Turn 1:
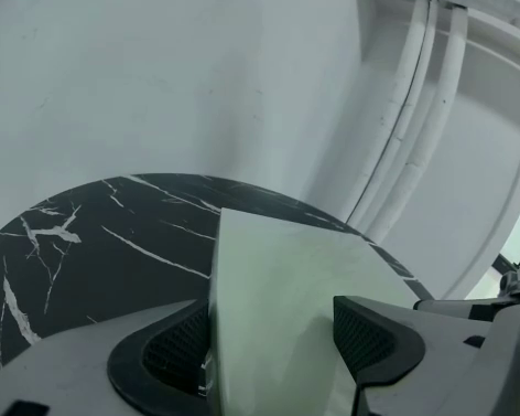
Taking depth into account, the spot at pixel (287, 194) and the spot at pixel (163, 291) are 30.0 inches apart.
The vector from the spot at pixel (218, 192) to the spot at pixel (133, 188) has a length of 7.1 inches.
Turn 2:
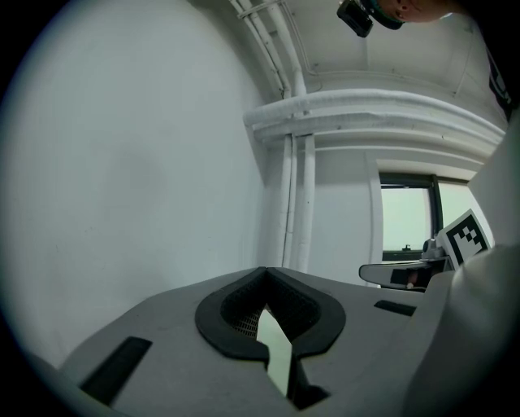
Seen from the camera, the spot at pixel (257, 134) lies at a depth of 41.9 inches.
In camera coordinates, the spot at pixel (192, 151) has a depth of 21.7 inches.
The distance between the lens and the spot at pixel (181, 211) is 20.7 inches.
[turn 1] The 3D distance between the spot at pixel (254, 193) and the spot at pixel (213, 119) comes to 9.0 inches.
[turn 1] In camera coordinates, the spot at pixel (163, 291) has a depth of 5.2 inches.
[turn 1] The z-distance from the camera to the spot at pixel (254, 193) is 18.2 inches.
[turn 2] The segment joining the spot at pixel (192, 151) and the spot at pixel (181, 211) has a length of 12.1 inches.
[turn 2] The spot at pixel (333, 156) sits 40.7 inches from the camera.
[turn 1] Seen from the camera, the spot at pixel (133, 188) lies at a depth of 10.9 inches.
